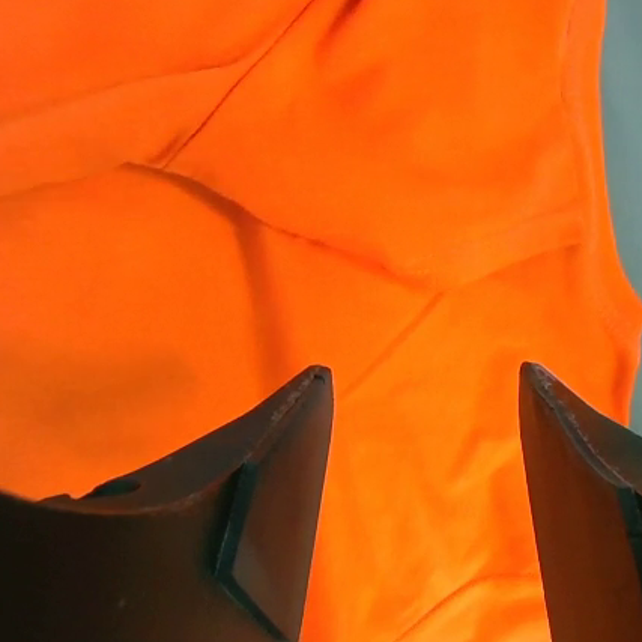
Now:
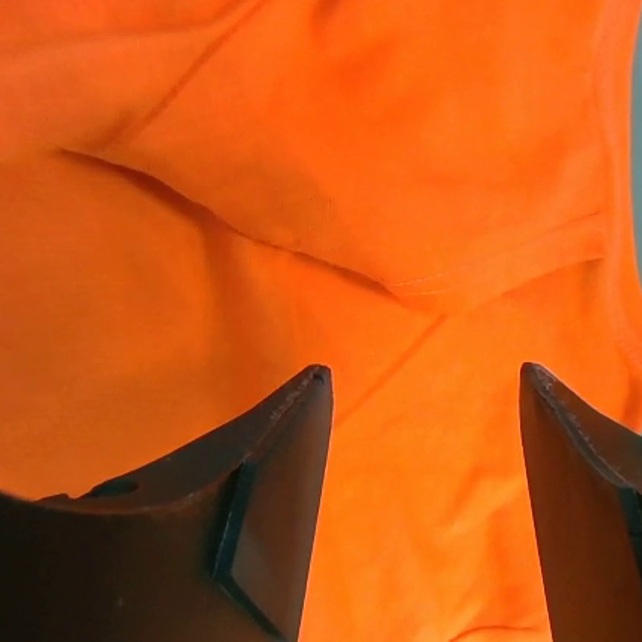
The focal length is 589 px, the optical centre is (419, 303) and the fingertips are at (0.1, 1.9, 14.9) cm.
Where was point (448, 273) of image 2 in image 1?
[441, 256]
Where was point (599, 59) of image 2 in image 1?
[566, 71]
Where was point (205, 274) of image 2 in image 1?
[239, 260]
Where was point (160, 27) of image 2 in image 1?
[198, 66]
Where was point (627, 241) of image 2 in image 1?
[605, 227]
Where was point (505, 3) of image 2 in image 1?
[479, 28]
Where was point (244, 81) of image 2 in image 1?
[264, 105]
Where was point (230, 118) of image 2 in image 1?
[255, 133]
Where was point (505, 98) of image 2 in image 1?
[483, 107]
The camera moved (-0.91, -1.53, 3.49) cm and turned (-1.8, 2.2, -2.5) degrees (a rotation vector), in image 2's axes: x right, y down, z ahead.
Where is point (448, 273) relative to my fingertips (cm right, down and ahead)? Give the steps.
In image 1: (441, 256)
Lens distortion: small
With the camera's turn undone = (441, 256) rotated by (1.8, -2.2, 2.5) degrees = (421, 238)
Parallax in y = 238 - 273 = -35 px
Pixels from centre = 238 - 303 = -65 px
Depth = (focal length * move down - pixels from centre * move ahead) / parallax = (589 * (-1.53) - (-65) * 3.49) / (-35) = (-901.17 - (-226.85)) / (-35) = -674.32 / (-35) = 19.3 cm
Right of the camera = (x - centre x) * depth / focal length = (448 - 419) * 19.3 / 589 = 1.0 cm
Down from the camera = (y - centre y) * depth / focal length = (273 - 303) * 19.3 / 589 = -1.0 cm
From the fingertips = (right, down, depth) - fingertips = (1.0, -1.0, 19.3) - (0.1, 1.9, 14.9) = (0.9, -2.9, 4.4) cm
Between the fingers? no
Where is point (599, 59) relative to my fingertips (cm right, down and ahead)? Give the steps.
In image 1: (566, 71)
Lens distortion: small
With the camera's turn undone = (566, 71) rotated by (1.8, -2.2, 2.5) degrees = (554, 58)
Parallax in x = 554 - 599 = -45 px
Pixels from centre = 554 - 419 = 135 px
Depth = (focal length * move right - pixels from centre * move ahead) / parallax = (589 * (-0.91) - 135 * 3.49) / (-45) = (-535.99 - 471.15) / (-45) = -1007.14 / (-45) = 22.4 cm
Right of the camera = (x - centre x) * depth / focal length = (599 - 419) * 22.4 / 589 = 6.8 cm
Down from the camera = (y - centre y) * depth / focal length = (59 - 303) * 22.4 / 589 = -9.3 cm
From the fingertips = (right, down, depth) - fingertips = (6.8, -9.3, 22.4) - (0.1, 1.9, 14.9) = (6.7, -11.2, 7.5) cm
Between the fingers? no
